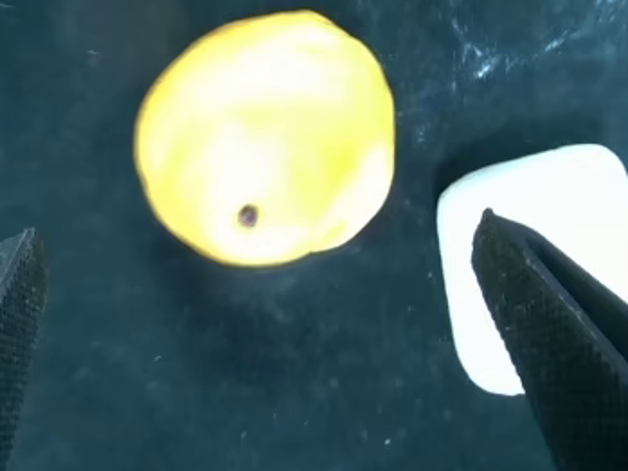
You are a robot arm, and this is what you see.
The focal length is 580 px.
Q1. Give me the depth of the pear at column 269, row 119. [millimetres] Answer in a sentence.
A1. Its depth is about 126 millimetres.

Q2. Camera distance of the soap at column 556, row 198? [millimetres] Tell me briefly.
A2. About 210 millimetres from the camera.

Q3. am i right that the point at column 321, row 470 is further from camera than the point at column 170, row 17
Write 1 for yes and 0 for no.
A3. 1

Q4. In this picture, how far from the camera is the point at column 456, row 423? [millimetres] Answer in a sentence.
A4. The camera is 252 millimetres from the point at column 456, row 423.

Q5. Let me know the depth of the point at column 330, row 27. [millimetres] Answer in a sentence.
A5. Its depth is about 151 millimetres.

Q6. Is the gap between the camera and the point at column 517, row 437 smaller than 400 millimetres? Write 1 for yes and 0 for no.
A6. 1

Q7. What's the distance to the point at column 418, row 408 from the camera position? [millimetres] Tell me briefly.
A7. Maybe 245 millimetres.

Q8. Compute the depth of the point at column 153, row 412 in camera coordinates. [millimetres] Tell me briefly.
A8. 215 millimetres, roughly.

